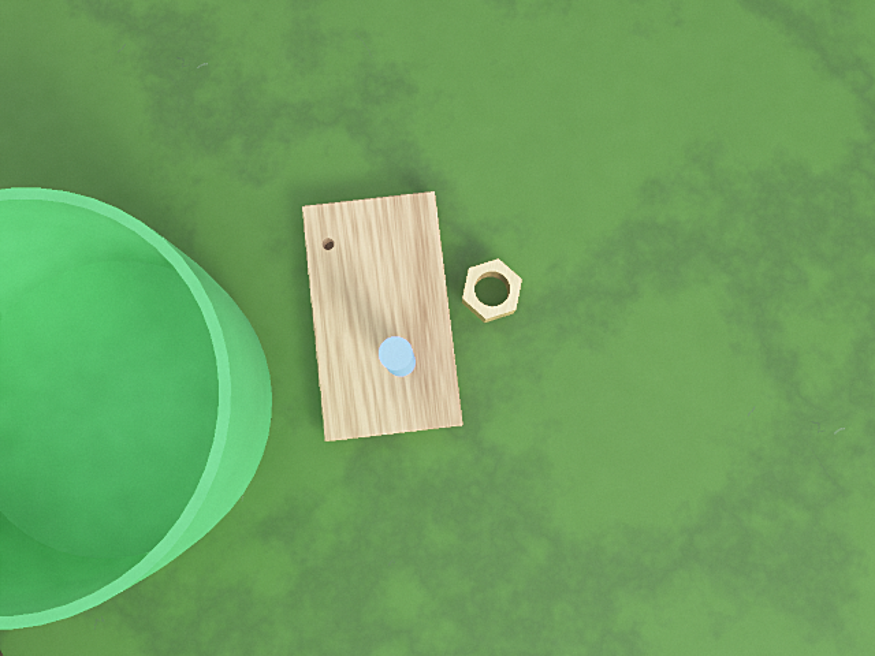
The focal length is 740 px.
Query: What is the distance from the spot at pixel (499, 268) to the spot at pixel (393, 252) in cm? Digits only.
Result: 5.1
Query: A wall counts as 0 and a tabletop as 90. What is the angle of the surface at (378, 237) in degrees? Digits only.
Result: 90
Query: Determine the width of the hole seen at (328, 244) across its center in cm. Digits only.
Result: 0.6
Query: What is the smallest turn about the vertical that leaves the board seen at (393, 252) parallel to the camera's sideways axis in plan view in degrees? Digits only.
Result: 83
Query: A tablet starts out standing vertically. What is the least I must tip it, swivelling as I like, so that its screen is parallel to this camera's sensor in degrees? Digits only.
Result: 83
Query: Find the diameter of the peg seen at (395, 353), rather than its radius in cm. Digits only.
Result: 1.4
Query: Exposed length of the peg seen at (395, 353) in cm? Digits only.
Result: 4.3
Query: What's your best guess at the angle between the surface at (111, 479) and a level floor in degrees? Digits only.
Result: 0
